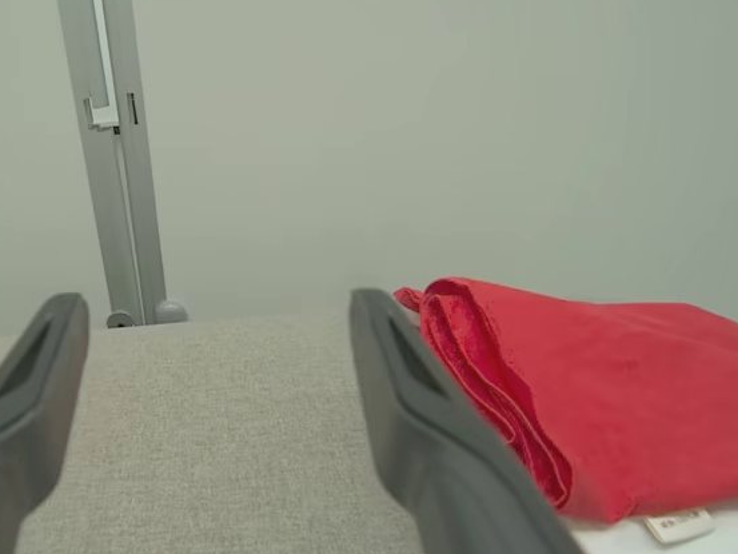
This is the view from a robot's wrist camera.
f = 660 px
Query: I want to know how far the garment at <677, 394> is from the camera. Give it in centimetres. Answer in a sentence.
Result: The depth is 33.4 centimeters.
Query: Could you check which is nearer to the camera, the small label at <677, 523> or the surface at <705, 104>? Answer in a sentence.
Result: Pretty sure it's the small label at <677, 523>.
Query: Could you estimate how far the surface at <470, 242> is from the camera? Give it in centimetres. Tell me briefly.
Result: Estimated at 76.8 centimeters.
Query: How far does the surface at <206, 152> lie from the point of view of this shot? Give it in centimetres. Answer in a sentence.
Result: It's roughly 66.1 centimeters from the lens.
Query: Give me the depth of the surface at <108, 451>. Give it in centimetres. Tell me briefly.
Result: About 33.9 centimeters.
